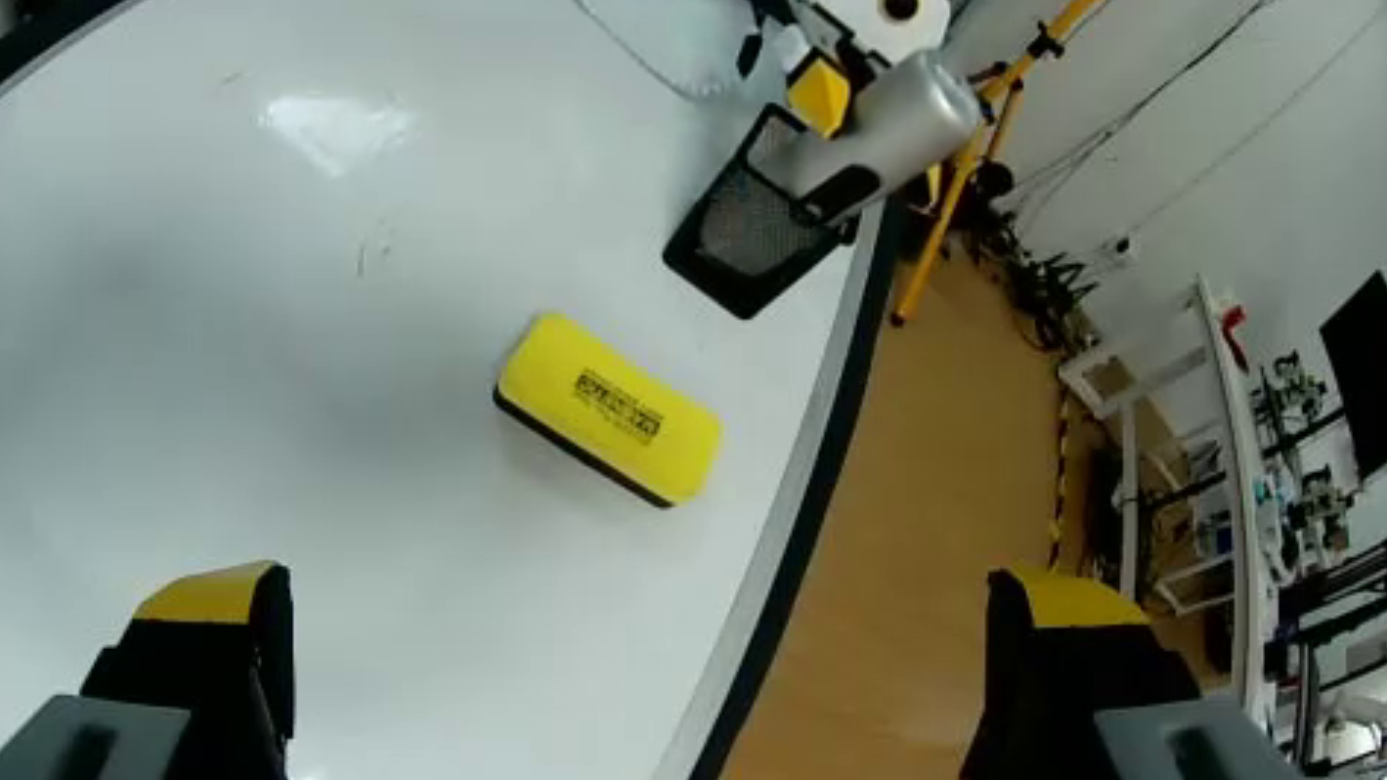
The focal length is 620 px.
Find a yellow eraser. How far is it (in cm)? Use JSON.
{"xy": [570, 385], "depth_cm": 29.5}
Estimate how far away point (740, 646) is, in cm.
28.1
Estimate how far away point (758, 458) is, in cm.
34.3
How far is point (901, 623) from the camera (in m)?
1.245
